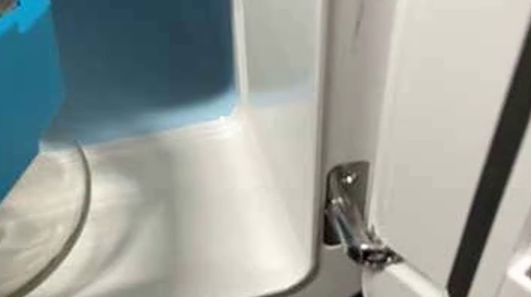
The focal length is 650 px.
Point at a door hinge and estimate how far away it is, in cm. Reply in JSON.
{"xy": [346, 229], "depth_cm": 18.2}
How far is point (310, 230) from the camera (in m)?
0.192
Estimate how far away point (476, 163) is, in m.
0.137
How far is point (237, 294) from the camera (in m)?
0.207
